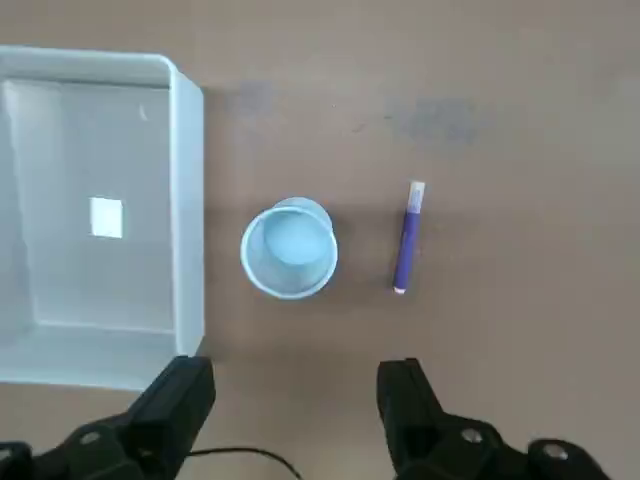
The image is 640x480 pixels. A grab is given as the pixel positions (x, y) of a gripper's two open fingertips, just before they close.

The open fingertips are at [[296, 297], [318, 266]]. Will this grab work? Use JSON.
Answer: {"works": false, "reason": "finger_hits_object"}

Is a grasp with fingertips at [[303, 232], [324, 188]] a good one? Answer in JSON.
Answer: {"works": true}

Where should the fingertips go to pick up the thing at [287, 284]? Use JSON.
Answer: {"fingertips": [[239, 225], [266, 236]]}

